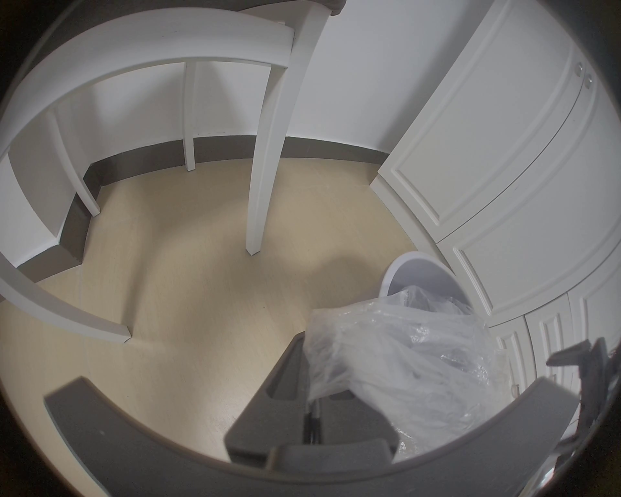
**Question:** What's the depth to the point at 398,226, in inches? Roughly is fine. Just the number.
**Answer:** 26

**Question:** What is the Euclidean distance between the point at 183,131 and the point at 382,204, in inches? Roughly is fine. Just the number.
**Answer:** 31

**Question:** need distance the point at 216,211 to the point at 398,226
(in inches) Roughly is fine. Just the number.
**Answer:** 27

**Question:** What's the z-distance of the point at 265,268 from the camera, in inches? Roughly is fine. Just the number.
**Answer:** 15

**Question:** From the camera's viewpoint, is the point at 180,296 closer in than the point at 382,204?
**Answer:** yep

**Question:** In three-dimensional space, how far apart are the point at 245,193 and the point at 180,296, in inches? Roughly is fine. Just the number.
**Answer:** 13

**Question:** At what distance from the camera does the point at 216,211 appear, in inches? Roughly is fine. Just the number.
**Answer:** 16

